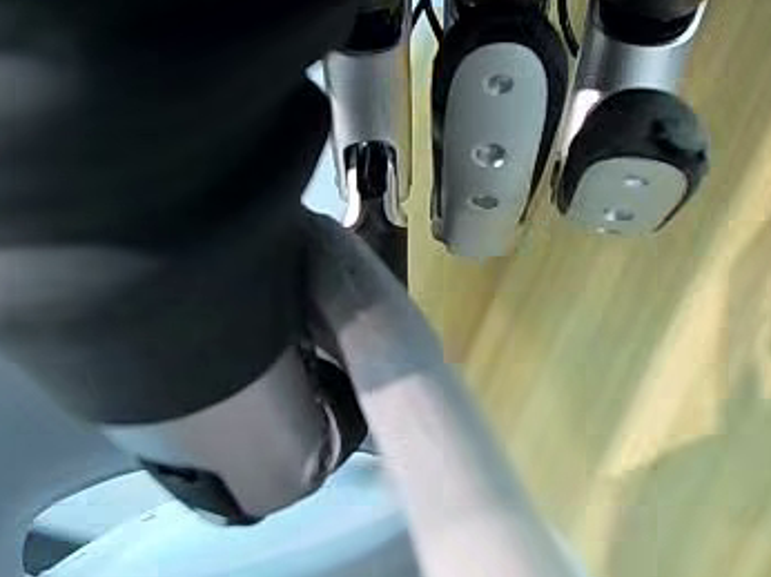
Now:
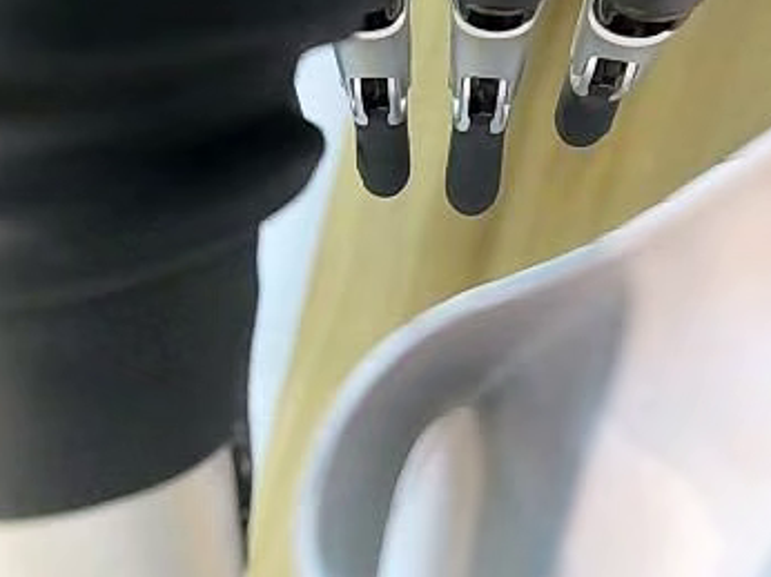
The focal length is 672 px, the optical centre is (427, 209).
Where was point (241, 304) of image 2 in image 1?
on the gripper
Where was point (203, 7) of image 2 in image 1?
on the gripper
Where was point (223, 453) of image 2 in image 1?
on the gripper
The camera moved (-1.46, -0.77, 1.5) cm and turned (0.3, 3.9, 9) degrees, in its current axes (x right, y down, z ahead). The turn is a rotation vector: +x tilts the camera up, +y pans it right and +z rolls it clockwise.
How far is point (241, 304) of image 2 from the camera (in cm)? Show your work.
Same point in image 1: it moves with the camera, so can't triangulate
Depth ≈ 6.1 cm
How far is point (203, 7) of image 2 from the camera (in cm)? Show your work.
Same point in image 1: it moves with the camera, so can't triangulate
Depth ≈ 4.7 cm
